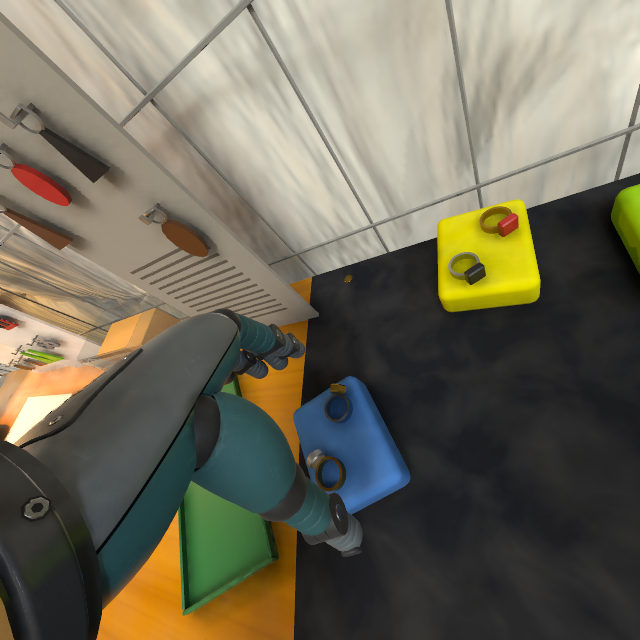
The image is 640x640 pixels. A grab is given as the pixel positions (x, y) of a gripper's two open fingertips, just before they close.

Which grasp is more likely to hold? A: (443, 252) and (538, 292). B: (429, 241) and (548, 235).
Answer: B

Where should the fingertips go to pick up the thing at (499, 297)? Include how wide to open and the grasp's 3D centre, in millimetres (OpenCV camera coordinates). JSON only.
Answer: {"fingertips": [[428, 270], [551, 246]], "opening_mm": 87, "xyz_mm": [134, -49, 240]}

